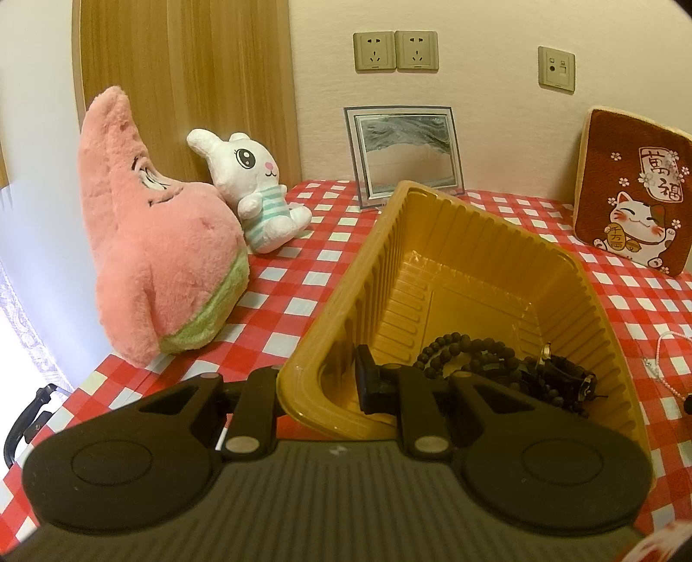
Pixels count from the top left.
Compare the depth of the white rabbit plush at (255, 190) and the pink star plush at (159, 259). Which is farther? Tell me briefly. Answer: The white rabbit plush is deeper.
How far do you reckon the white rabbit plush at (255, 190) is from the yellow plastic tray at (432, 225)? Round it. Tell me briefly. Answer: About 9 in apart.
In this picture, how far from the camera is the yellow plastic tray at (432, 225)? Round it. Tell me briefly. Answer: Its depth is about 12 in.
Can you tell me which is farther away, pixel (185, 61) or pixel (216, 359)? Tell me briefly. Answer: Pixel (185, 61).
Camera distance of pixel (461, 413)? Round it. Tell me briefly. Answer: Depth: 3 in.
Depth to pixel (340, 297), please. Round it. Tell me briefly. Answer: About 6 in from the camera.
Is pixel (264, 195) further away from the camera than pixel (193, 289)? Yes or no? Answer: Yes
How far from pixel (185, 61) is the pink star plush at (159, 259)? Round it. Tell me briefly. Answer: About 11 in apart.
